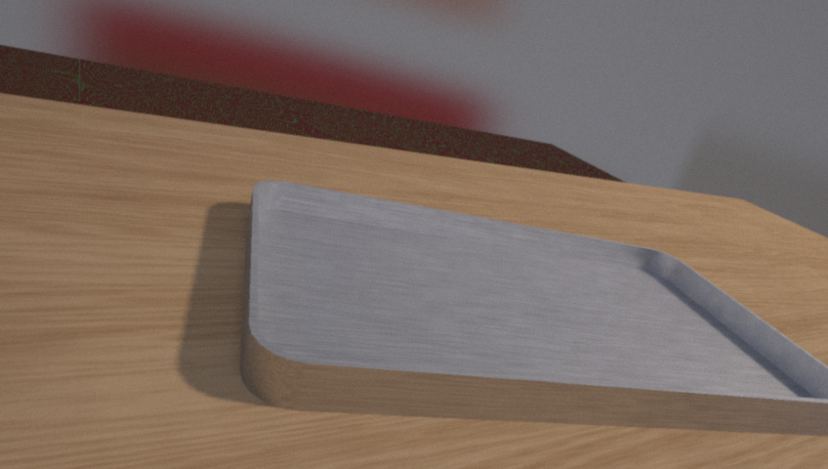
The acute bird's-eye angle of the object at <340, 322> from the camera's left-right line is 14 deg.
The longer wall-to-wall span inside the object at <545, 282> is 329 millimetres.
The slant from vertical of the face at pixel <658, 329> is 90 deg.
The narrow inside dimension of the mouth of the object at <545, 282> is 178 millimetres.
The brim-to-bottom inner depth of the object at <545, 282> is 19 millimetres.
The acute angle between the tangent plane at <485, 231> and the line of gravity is 0 deg.
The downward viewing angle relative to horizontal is 22 deg.
